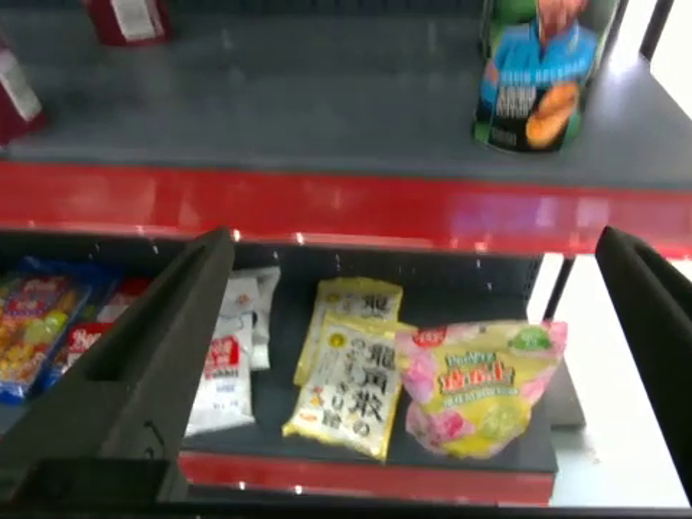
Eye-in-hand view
From the viewpoint of this photo, the pink-green pack at (485, 382) is 0.50m away.
Comparing the point at (364, 340) and the point at (113, 485), the smaller distance from the camera belongs to the point at (113, 485).
The Euclidean distance from the yellow pack at (348, 366) to the pink-green pack at (485, 382) measures 0.20m.
From the viewpoint of this photo, the point at (165, 368) is 0.09m away.
Out of the point at (555, 113) and the yellow pack at (348, 366), closest to the camera is the point at (555, 113).
Comparing the point at (36, 201) with the point at (423, 343), the object at greater depth is the point at (423, 343).
The range from the camera to the point at (72, 326) is 0.72m.
Going straight from the point at (36, 201) to the point at (555, 113) covers 0.31m.
